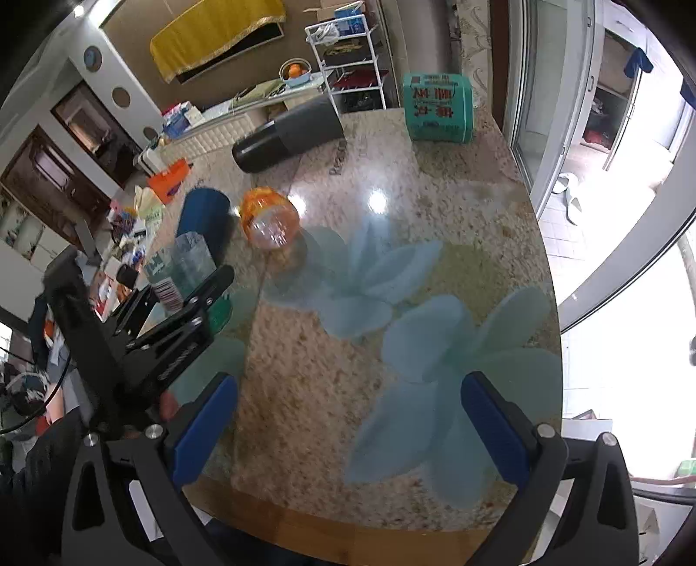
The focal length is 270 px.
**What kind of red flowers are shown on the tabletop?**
The flowers are pale blue, not red.

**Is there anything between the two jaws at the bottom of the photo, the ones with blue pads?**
No, they're open and holding nothing.

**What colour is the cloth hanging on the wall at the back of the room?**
Yellow.

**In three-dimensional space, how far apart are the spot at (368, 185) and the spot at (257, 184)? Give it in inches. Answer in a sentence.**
Between the spot at (368, 185) and the spot at (257, 184), the distance is 7.4 in.

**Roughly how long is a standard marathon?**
A marathon is about 42.2 kilometres long.

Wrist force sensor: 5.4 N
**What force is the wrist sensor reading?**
The wrist force sensor reads 5.4 N.

